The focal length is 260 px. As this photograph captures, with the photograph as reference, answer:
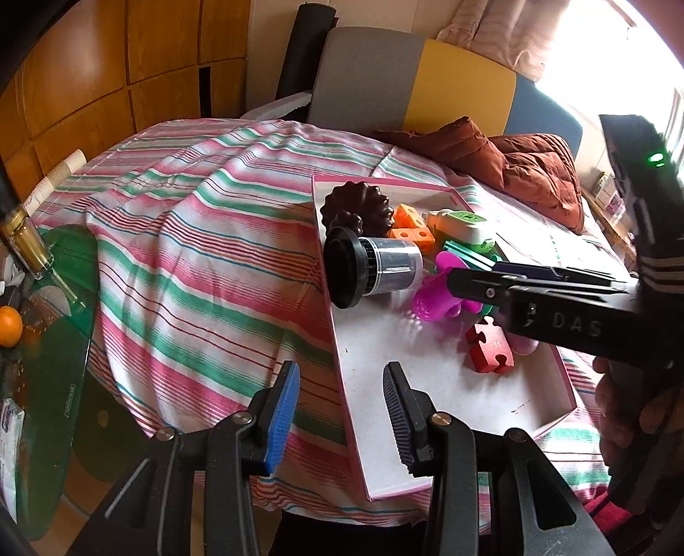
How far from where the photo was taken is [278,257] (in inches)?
9.25

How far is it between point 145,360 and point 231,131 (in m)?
0.47

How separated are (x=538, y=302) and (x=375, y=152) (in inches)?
16.63

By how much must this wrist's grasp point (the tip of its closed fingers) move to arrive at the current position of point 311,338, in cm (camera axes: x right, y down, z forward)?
(-1.9, -0.7, 5.1)

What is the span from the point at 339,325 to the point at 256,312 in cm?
6.4

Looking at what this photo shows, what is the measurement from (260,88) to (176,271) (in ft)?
4.61

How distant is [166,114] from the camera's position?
26.06 inches

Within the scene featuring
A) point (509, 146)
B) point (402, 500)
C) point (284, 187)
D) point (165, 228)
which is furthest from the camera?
point (509, 146)

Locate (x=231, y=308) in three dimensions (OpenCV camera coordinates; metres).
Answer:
(-0.085, 0.007, 0.195)

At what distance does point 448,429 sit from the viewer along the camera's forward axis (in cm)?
7.0

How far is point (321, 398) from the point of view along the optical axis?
6.30 inches

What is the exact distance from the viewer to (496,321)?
19.9 centimetres

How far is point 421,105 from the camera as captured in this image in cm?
74.7

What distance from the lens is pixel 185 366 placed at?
0.16 m

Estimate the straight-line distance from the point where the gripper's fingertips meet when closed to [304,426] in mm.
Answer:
52

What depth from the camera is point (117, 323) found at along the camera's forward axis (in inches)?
6.41

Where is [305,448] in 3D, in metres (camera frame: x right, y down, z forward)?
(-0.021, 0.092, 0.141)

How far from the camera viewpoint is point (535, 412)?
16.3 cm

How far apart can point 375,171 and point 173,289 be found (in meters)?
0.31

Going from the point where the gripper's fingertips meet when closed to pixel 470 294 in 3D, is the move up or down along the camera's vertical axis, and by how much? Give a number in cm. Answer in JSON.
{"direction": "up", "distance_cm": 3.7}

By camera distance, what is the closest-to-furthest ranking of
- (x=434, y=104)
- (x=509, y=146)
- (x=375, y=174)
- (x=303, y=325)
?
1. (x=303, y=325)
2. (x=375, y=174)
3. (x=509, y=146)
4. (x=434, y=104)

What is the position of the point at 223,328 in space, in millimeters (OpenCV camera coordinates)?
(-87, 22, 182)

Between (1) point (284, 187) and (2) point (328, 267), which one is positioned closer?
(2) point (328, 267)

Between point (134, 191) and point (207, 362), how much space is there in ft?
1.08

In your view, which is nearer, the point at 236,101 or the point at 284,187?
the point at 284,187

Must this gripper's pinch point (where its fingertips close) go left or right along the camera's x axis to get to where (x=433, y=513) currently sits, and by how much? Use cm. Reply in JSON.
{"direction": "right", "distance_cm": 2.3}

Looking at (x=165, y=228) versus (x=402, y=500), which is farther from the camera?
(x=165, y=228)
